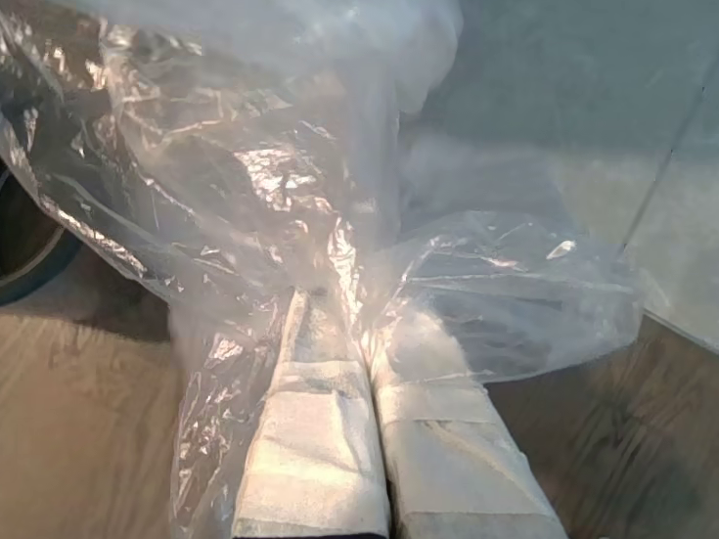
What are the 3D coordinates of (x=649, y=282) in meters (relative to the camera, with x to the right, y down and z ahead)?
(0.372, 0.017, 0.862)

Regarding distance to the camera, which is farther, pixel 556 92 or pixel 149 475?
pixel 556 92

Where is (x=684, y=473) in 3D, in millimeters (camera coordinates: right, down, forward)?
(419, 266, 856)

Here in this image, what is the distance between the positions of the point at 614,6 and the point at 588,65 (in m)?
0.09

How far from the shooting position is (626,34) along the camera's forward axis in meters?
0.90

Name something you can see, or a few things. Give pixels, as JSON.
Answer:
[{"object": "trash bag", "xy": [217, 127]}]

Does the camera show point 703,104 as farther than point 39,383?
Yes

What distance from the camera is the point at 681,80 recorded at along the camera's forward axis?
2.962 feet

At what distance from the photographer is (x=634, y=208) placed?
2.871ft

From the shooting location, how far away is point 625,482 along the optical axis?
2.770ft

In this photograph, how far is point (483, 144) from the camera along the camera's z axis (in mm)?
853

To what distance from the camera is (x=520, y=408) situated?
2.720ft

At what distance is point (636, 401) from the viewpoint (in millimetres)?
852

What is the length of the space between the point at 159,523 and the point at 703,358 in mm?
730

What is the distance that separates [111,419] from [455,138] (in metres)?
0.56

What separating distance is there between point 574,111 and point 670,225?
0.645 feet

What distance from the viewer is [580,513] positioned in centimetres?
83.0
